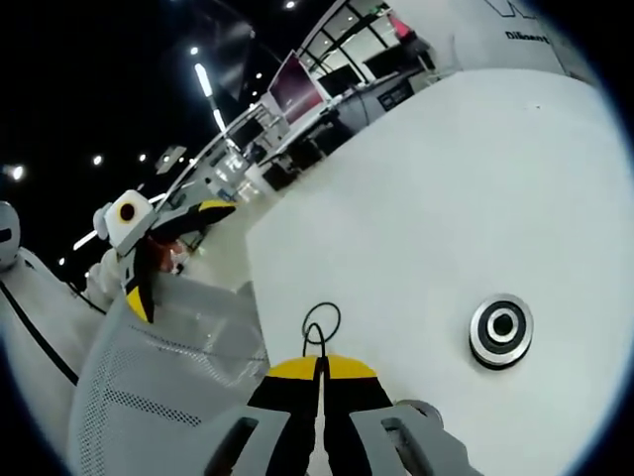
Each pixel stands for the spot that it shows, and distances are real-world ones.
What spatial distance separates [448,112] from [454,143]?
172mm

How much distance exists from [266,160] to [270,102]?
5.110m

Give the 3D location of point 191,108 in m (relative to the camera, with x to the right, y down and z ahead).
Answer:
(-2.402, -2.715, 2.685)

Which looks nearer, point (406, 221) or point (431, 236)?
point (431, 236)

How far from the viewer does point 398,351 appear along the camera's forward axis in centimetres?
12.7

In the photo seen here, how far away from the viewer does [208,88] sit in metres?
2.193

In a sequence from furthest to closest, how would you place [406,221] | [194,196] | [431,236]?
[194,196], [406,221], [431,236]

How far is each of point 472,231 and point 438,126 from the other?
11.09 inches

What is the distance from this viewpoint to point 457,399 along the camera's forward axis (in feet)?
0.262

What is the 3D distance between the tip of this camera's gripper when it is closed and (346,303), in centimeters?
6.6

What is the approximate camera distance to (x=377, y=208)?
0.249 metres

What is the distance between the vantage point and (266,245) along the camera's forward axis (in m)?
0.395

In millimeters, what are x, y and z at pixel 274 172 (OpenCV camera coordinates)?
(-837, -1520, 3672)

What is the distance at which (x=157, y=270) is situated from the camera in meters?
0.227

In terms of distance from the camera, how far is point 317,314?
19.9 cm

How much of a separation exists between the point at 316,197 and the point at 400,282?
0.275m

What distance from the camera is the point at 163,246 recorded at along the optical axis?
0.239m

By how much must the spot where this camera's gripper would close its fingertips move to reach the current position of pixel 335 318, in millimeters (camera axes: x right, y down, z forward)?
(10, -2, 57)

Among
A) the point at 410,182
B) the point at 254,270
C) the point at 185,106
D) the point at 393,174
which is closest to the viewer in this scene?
the point at 410,182

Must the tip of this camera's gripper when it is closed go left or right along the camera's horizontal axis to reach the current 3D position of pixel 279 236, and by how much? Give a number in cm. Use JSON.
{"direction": "left", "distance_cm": 7.7}

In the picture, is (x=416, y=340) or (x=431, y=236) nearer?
(x=416, y=340)

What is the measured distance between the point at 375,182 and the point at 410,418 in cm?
29.8

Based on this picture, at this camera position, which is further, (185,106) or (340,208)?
(185,106)

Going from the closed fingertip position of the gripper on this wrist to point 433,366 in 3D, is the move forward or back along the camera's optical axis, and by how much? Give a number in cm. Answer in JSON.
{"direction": "back", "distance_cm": 2.1}

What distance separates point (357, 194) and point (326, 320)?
0.197 metres

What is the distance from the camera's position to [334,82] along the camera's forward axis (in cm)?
192.0

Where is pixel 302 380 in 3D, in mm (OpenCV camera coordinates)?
(-7, 52, 74)
